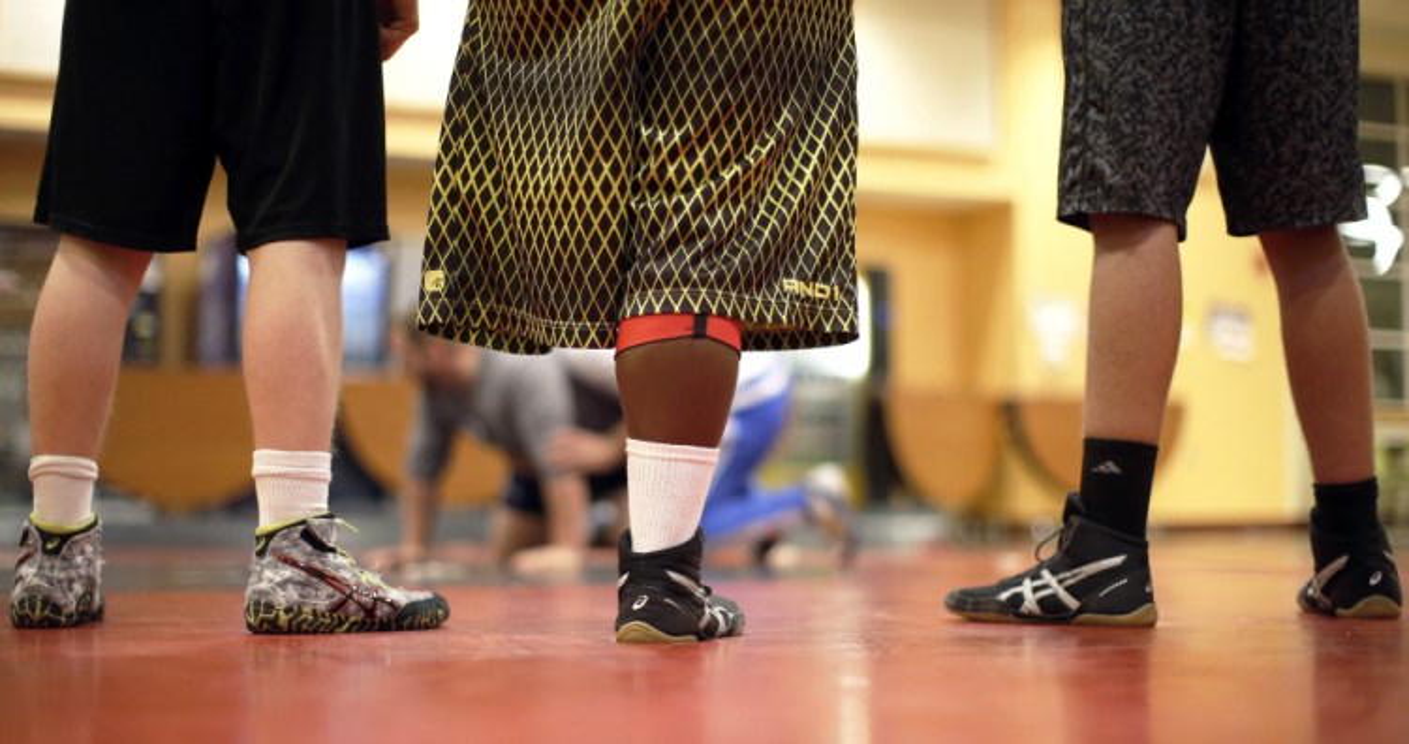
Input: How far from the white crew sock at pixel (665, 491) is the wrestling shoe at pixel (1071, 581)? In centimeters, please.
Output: 60.3
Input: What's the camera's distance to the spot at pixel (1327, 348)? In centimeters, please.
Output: 298.9
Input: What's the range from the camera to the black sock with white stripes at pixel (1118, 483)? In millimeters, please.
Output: 2846
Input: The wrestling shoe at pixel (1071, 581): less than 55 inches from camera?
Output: No
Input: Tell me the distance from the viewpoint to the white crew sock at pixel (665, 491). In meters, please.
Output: 2.558
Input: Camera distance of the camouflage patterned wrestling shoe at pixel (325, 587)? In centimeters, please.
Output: 271.2
